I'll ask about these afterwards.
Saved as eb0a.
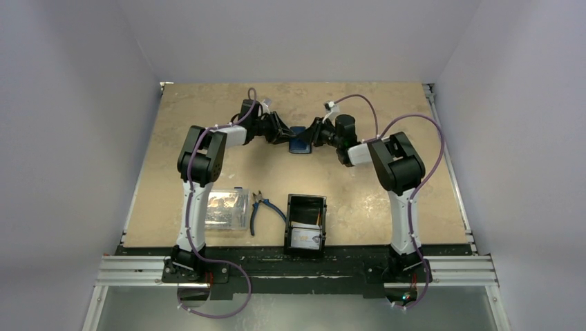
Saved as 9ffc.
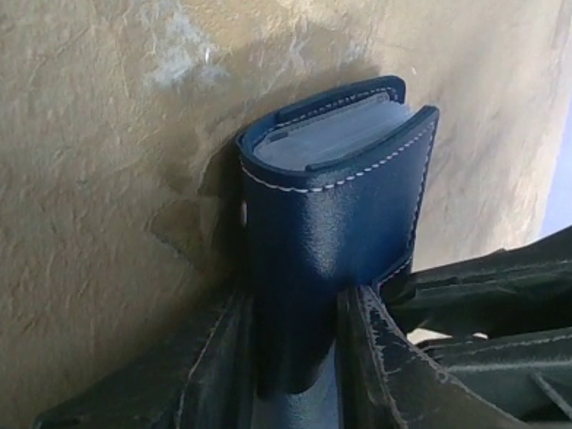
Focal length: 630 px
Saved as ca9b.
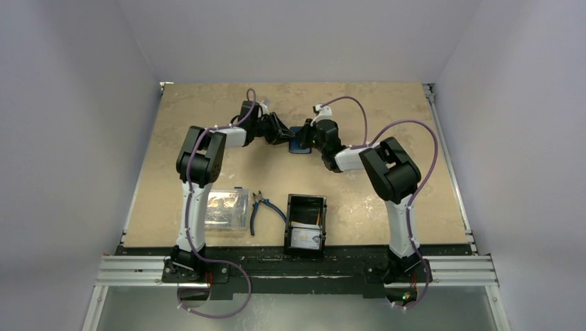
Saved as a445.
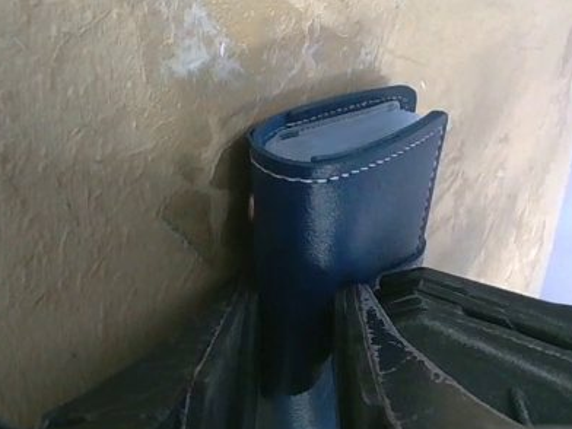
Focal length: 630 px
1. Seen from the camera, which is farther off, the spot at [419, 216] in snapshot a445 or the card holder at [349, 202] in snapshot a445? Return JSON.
{"answer": "spot at [419, 216] in snapshot a445"}
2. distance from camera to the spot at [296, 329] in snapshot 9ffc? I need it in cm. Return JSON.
{"answer_cm": 13.8}
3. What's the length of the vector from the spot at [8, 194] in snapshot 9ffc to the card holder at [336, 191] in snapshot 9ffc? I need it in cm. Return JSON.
{"answer_cm": 6.0}
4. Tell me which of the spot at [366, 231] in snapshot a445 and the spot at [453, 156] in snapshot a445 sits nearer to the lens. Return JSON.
{"answer": "spot at [366, 231] in snapshot a445"}
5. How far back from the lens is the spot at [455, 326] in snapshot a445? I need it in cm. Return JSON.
{"answer_cm": 14.1}
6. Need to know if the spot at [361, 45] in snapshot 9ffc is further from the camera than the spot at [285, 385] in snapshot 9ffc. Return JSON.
{"answer": true}
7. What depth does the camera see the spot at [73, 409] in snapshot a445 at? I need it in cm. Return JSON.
{"answer_cm": 7.6}
